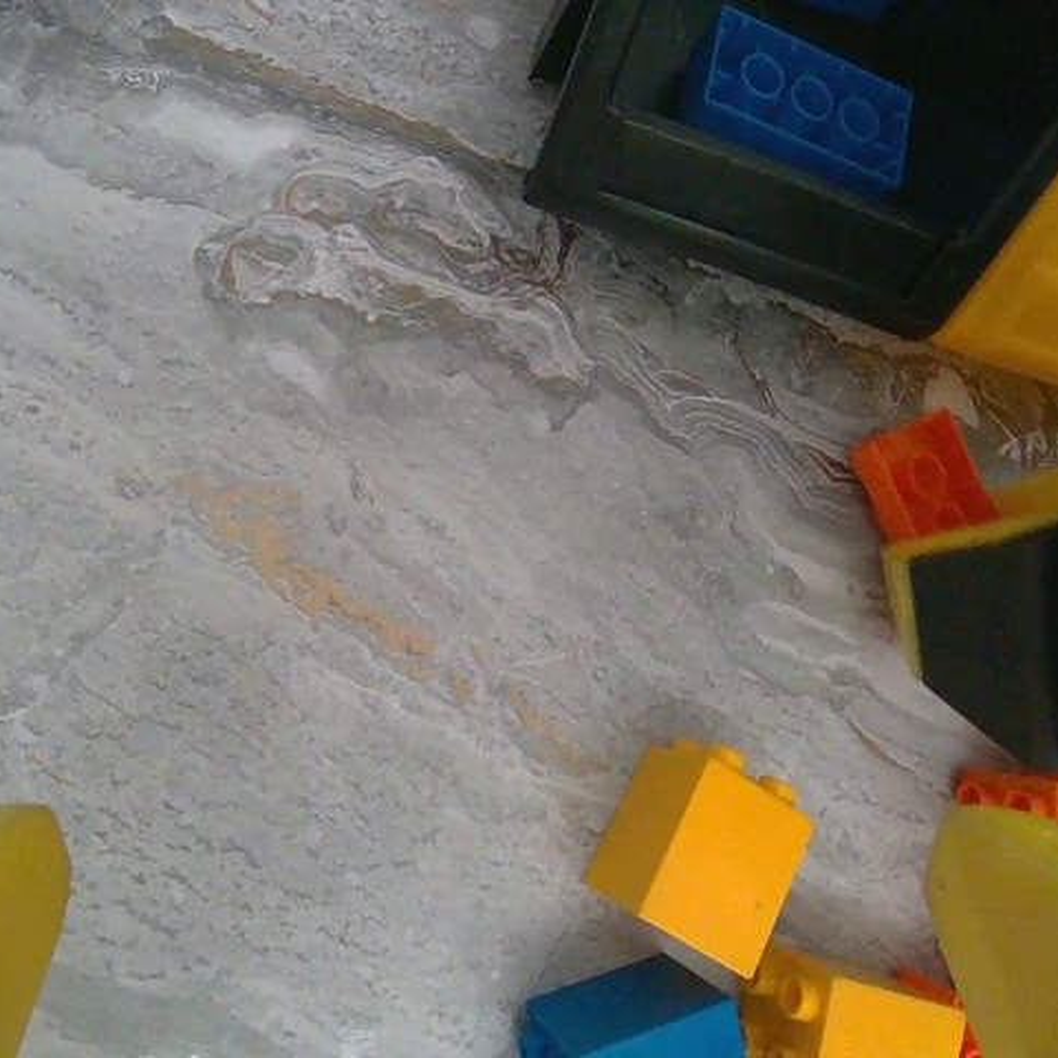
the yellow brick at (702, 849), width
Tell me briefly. In reality, the yellow brick at (702, 849) is 0.042 meters wide.
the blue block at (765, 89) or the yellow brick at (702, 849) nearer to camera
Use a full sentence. Between the blue block at (765, 89) and the yellow brick at (702, 849), the one that comes first in depth is the yellow brick.
